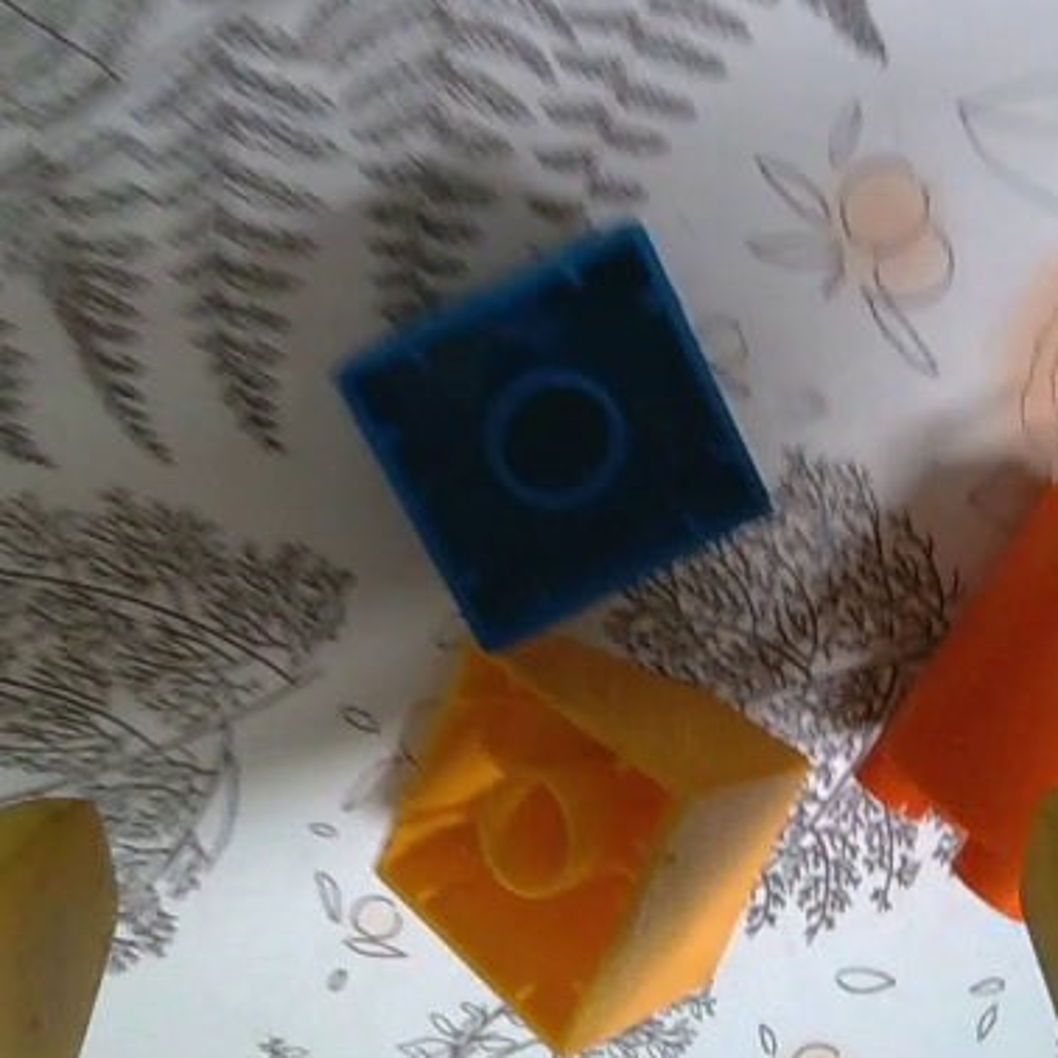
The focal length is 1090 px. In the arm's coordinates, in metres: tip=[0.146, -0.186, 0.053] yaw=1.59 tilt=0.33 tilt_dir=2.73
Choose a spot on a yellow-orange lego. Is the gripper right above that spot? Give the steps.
Yellow-orange lego: at (597, 807)
Where the gripper would land: (533, 730)
Error right in the image ≈ 0.006 m
Error up in the image ≈ -0.006 m
Image right, in the arm's axes = (cos(yaw), sin(yaw)) = (cos(1.59), sin(1.59)) = (-0.019, 1.000)
Image up, in the arm's axes = (-sin(yaw), cos(yaw)) = (-1.000, -0.019)
Move = error right · image right + error up · image up = 0.006 · (-0.019, 1.000) + (-0.006) · (-1.000, -0.019) = (0.006, 0.006) m
New position = tip + move = (0.146, -0.186) + (0.006, 0.006) = (0.152, -0.180) m
Length of the move = √(0.006² + 0.006²) = 0.008 m
Lined up (within 0.02 m)? 0.008 < 0.02, so yes
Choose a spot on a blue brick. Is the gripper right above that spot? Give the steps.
Blue brick: at (552, 435)
Where the gripper would land: (533, 730)
Error right in the image ≈ 0.002 m
Error up in the image ≈ 0.033 m
Image right, in the arm's axes = (cos(yaw), sin(yaw)) = (cos(1.59), sin(1.59)) = (-0.019, 1.000)
Image up, in the arm's axes = (-sin(yaw), cos(yaw)) = (-1.000, -0.019)
Move = error right · image right + error up · image up = 0.002 · (-0.019, 1.000) + 0.033 · (-1.000, -0.019) = (-0.033, 0.001) m
New position = tip + move = (0.146, -0.186) + (-0.033, 0.001) = (0.113, -0.185) m
Length of the move = √((-0.033)² + 0.001²) = 0.033 m
Lined up (within 0.02 m)? 0.033 ≥ 0.02, so no
